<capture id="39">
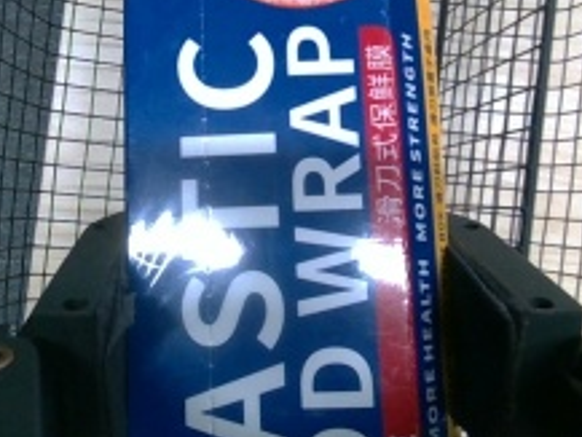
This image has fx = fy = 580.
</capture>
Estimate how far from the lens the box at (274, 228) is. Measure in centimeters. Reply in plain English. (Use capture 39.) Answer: The distance between the lens and the box at (274, 228) is 8.5 centimeters.
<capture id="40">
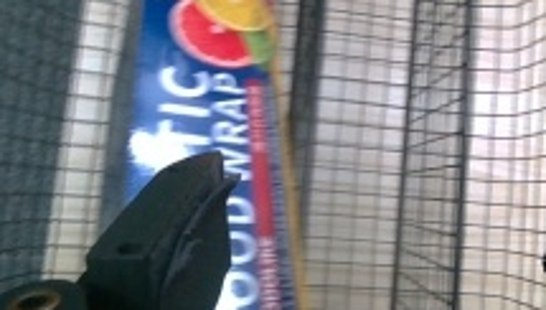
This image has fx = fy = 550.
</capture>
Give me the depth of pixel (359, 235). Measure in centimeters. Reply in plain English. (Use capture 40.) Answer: Pixel (359, 235) appears at a camera distance of 33.8 centimeters.
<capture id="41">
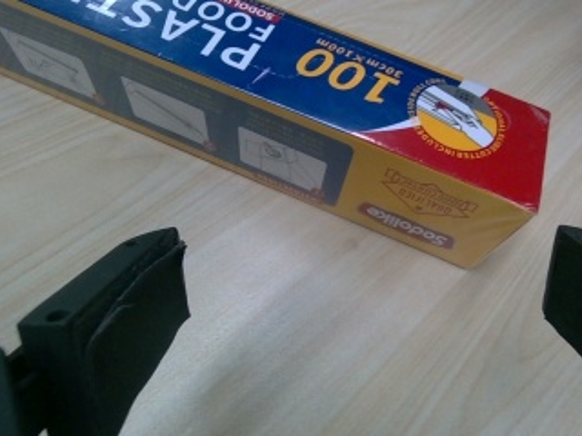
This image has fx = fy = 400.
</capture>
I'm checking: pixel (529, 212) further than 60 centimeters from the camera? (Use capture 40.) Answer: no
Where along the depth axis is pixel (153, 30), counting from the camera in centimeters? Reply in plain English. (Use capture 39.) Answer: Pixel (153, 30) sits 8.8 centimeters from the camera.
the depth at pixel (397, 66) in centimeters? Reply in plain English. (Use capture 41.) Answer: From the look of it, pixel (397, 66) is 14.7 centimeters from the camera.
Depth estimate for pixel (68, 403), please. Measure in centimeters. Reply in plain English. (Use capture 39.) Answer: The z-distance from the camera to pixel (68, 403) is 7.0 centimeters.
